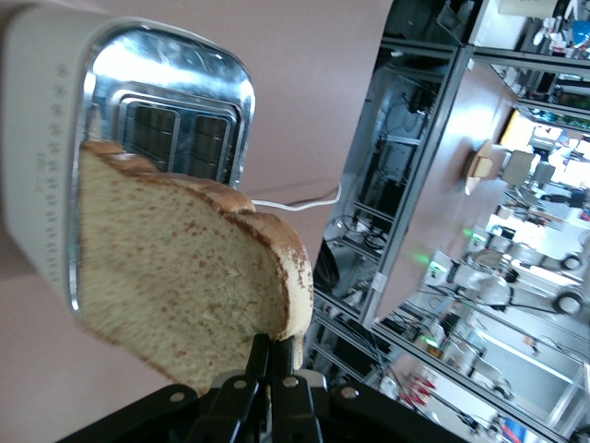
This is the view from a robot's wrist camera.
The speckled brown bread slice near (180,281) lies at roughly 16.8 cm from the camera.
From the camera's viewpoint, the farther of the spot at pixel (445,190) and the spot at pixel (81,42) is the spot at pixel (445,190).
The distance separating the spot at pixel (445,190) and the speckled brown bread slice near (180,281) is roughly 167.9 cm.
